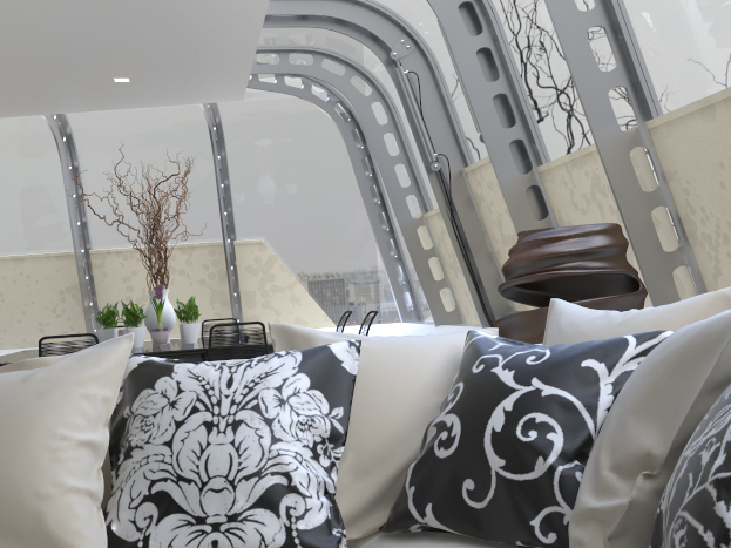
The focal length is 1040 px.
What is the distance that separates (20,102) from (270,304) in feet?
11.2

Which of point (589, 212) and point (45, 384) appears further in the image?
point (589, 212)

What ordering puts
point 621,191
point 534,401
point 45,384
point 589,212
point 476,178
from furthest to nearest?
point 476,178 → point 589,212 → point 621,191 → point 45,384 → point 534,401

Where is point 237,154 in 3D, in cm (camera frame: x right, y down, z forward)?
(-133, -125, 1096)

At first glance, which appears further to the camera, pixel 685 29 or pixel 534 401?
pixel 685 29

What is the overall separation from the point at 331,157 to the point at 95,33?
163 inches

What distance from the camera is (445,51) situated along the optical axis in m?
7.31

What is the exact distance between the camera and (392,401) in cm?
243

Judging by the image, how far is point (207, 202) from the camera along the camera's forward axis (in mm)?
11116

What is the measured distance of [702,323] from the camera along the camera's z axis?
1736 millimetres

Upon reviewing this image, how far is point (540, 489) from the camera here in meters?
2.02

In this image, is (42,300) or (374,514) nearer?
(374,514)

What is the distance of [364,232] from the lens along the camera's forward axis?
11.1 meters

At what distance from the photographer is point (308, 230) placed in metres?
11.1

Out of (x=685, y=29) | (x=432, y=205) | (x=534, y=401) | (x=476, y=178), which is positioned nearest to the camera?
(x=534, y=401)

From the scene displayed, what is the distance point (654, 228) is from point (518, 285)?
955mm

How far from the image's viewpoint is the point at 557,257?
3.80 m

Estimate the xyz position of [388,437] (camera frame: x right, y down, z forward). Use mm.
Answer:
(55, 372, 2391)

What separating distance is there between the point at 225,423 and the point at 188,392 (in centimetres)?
13

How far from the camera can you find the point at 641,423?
176cm

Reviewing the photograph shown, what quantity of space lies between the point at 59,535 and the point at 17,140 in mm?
9587

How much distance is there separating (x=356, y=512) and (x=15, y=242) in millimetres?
9773

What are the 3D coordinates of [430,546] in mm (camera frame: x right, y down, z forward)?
(134, 559, 2150)
